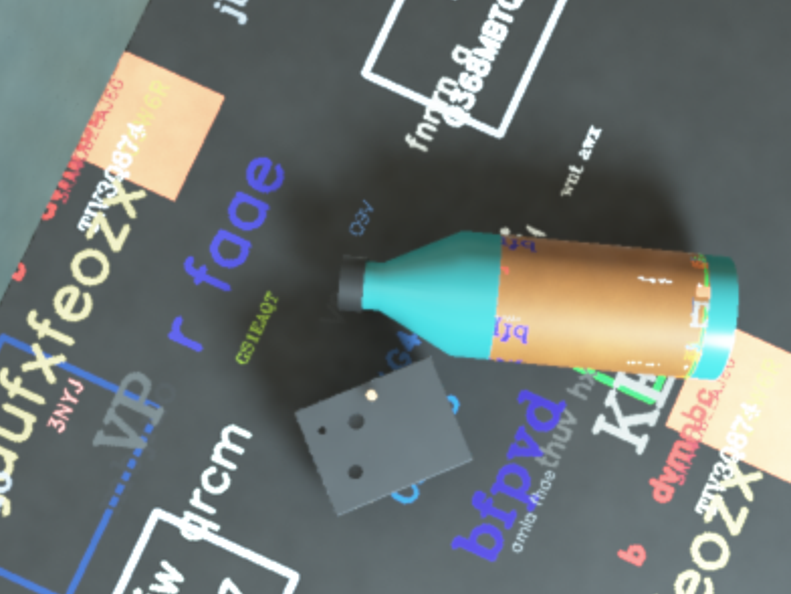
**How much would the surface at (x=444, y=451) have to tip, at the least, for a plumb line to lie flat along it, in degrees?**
roughly 90 deg

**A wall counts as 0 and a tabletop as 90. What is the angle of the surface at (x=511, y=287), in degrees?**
roughly 90 deg

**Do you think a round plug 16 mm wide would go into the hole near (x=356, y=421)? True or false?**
false

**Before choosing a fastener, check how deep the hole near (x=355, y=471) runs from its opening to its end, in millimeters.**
roughly 4 mm

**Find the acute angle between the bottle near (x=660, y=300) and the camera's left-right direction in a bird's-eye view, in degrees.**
roughly 6 deg

